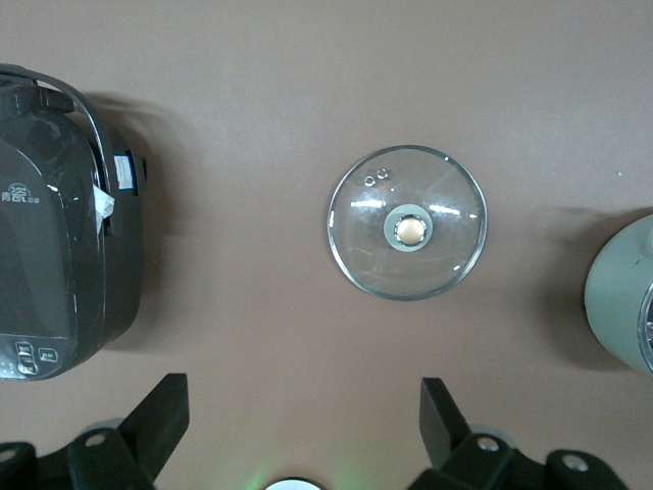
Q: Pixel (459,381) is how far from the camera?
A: 65.4 centimetres from the camera.
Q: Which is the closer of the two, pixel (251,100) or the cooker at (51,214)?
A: That would be the cooker at (51,214).
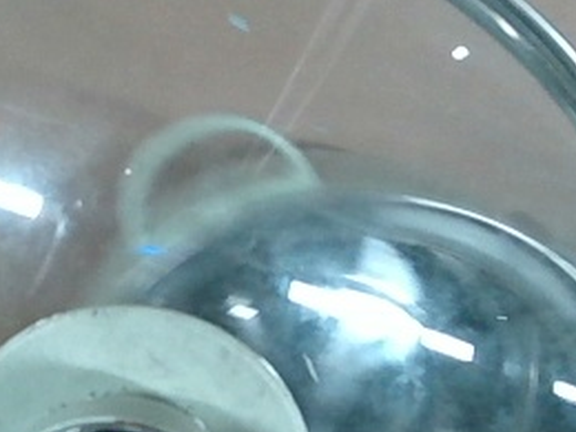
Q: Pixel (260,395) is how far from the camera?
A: 15.4 centimetres from the camera.
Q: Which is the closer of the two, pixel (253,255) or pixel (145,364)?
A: That would be pixel (145,364).
